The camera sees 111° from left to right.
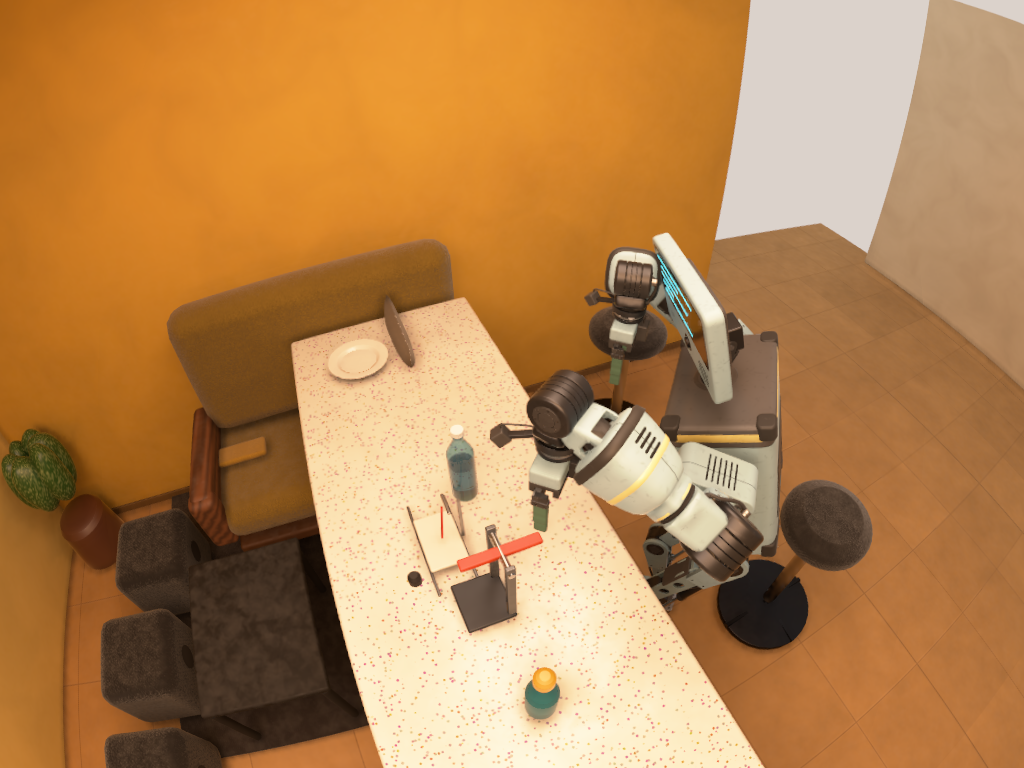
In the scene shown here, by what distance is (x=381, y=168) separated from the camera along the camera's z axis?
187.4 centimetres

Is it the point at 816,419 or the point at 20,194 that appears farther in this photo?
the point at 816,419

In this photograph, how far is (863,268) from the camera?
164.67 inches

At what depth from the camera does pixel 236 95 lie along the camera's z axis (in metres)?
1.465

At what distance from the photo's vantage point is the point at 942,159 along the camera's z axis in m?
3.089

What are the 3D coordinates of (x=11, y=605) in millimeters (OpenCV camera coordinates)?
(-2208, 977, 1421)

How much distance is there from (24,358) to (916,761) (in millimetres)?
4166

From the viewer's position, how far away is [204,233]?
172.5 cm

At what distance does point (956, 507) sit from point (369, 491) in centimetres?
309.2

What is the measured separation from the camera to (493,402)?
5.393 feet

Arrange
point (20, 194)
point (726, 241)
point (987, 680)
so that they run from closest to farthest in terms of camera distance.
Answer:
point (20, 194) < point (987, 680) < point (726, 241)

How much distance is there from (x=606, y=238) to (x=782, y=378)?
5.000 ft

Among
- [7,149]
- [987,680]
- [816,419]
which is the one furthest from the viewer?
[816,419]

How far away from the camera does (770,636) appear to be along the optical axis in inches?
72.05

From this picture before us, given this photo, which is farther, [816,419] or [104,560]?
[816,419]

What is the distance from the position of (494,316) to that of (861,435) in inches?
89.47

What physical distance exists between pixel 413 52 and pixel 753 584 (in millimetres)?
2531

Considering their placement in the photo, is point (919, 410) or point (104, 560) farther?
point (919, 410)

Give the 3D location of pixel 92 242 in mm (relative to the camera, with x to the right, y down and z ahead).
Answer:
(-1604, -541, 1516)

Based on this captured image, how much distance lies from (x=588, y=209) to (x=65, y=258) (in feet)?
7.537

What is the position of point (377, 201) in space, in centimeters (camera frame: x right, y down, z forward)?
(-53.3, -72.3, 195.5)

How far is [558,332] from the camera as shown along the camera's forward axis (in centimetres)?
279.8

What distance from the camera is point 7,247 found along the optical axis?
1.326 meters
